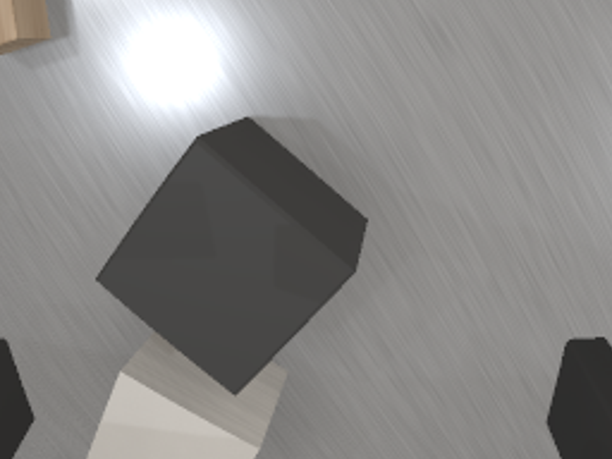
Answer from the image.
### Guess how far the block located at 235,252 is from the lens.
171 millimetres

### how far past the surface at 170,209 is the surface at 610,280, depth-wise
43 millimetres

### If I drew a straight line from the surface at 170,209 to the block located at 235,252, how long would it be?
23 millimetres

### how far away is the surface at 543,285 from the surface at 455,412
68 millimetres

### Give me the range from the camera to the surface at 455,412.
241 millimetres

